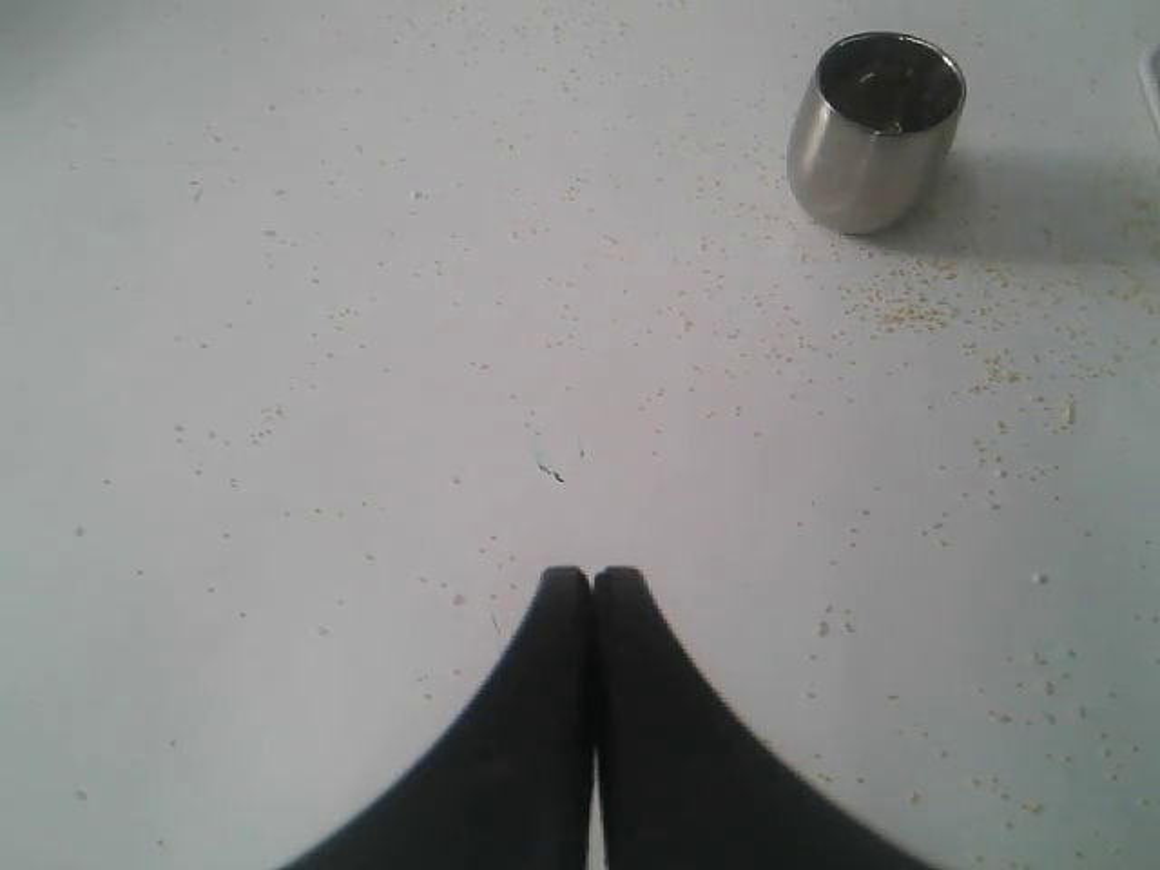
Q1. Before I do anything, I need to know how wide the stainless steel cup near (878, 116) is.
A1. 6.8 cm

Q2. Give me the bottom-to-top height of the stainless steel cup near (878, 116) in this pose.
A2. 7.8 cm

